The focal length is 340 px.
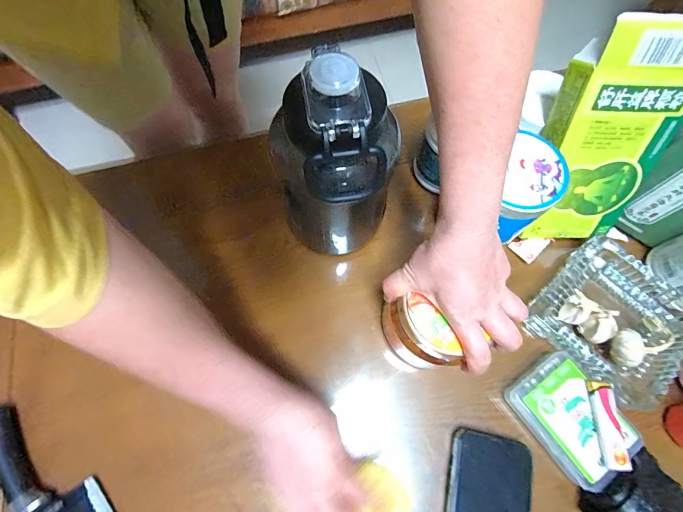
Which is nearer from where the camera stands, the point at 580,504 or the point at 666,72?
the point at 666,72

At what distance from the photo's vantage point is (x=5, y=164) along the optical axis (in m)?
0.173

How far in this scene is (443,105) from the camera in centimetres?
21.9

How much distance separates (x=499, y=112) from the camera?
20.9cm

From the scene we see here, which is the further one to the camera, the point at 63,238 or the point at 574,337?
the point at 574,337

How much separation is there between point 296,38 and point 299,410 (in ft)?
3.613

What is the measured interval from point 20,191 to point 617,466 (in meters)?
0.517

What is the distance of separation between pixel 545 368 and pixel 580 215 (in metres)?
0.190

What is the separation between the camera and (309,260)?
448 mm

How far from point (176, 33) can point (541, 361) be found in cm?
66.0

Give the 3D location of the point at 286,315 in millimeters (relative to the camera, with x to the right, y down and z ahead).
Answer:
(-68, 74, 417)

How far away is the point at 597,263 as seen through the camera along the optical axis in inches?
16.96

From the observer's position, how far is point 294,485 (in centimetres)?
29.7

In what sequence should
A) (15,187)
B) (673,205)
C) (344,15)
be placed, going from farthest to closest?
(344,15) → (673,205) → (15,187)

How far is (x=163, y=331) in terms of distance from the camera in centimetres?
24.4

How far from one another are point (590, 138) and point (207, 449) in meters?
0.525

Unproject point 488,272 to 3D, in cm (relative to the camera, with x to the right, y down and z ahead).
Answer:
(12.6, 1.4, 29.0)

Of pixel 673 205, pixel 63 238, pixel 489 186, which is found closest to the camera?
pixel 63 238

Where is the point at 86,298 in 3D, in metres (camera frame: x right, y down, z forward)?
(-0.159, 0.027, 0.212)

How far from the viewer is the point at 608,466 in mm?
329

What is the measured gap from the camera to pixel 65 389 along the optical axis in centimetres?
38.9

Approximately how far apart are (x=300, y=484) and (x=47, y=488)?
0.271 m
